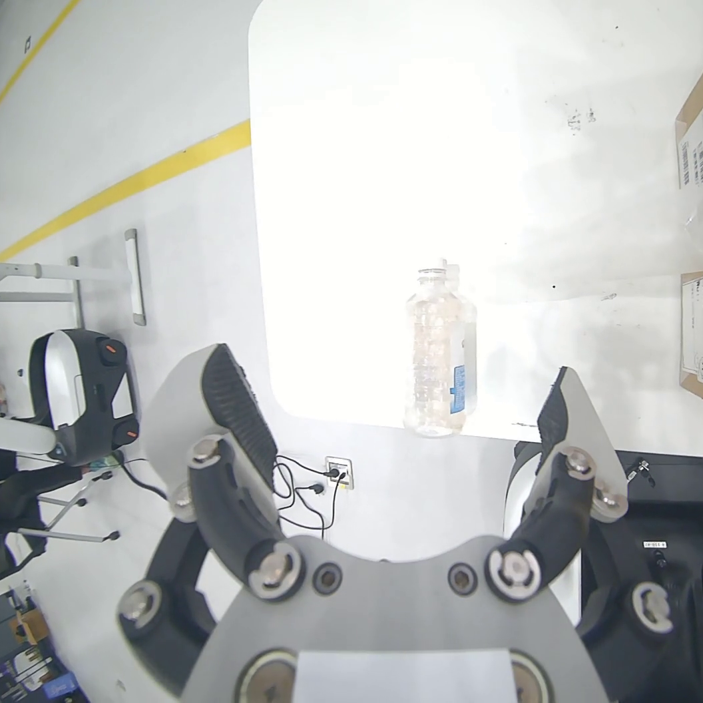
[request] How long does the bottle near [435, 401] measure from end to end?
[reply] about 17.4 centimeters
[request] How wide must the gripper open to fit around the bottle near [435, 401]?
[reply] about 5.1 centimeters
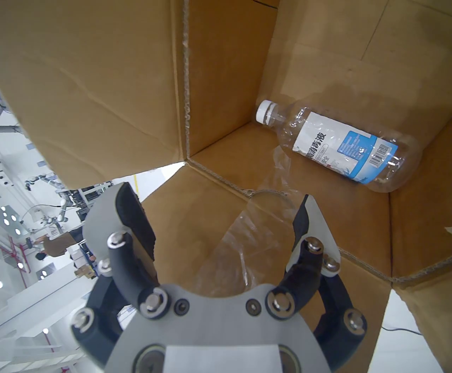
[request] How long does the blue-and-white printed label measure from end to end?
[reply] about 9.5 centimeters
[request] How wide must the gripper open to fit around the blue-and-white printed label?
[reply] about 5.1 centimeters
